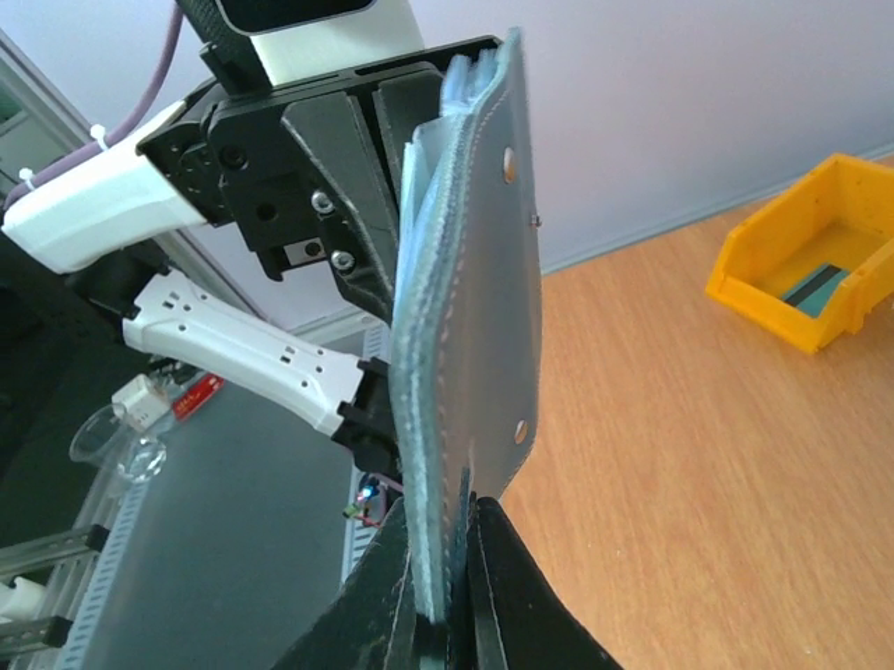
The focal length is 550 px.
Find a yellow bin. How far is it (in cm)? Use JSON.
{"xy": [817, 251], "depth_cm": 56.1}
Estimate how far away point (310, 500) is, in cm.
62.8
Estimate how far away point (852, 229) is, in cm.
56.0
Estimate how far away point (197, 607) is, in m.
0.59
